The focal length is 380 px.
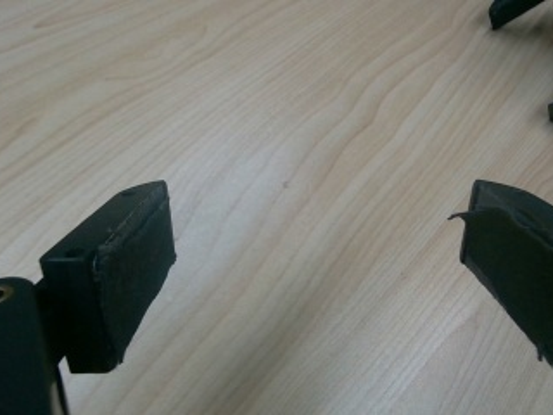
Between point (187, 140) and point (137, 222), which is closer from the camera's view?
point (137, 222)

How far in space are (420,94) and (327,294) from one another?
0.506 ft

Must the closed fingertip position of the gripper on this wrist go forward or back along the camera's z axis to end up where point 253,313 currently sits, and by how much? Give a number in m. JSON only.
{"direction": "forward", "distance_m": 0.055}

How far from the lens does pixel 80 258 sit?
67 mm

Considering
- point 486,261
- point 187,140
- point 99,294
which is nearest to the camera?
point 99,294

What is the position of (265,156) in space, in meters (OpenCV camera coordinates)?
(-0.006, -0.028, 0.207)

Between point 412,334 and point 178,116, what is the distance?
166 mm

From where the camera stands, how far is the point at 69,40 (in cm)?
23.1

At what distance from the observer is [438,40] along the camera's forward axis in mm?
276

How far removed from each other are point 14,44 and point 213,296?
0.192 m

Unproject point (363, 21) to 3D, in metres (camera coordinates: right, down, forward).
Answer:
(0.065, -0.139, 0.276)

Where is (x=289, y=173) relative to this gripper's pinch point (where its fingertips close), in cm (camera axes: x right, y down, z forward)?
(-0.7, -2.0, 9.2)

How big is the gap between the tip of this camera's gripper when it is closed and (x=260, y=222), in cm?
8.0

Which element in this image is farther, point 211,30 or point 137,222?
point 211,30

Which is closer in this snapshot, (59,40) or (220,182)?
(220,182)

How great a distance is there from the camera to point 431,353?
0.166m

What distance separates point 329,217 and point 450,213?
0.069 meters

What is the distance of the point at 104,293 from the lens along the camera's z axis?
0.230ft

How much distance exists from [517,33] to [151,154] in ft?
0.990

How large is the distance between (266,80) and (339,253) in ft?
0.393

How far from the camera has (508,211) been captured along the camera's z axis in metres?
0.082

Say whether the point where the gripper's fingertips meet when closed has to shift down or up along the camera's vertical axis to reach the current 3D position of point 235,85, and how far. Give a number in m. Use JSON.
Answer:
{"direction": "up", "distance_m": 0.076}

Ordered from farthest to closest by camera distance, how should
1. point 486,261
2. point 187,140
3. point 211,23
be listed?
1. point 211,23
2. point 187,140
3. point 486,261

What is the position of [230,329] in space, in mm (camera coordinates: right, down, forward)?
(-20, 52, 162)

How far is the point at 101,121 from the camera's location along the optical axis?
8.08 inches

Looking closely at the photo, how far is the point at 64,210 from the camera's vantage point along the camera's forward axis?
7.03 inches

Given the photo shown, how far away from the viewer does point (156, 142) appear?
20.3 centimetres
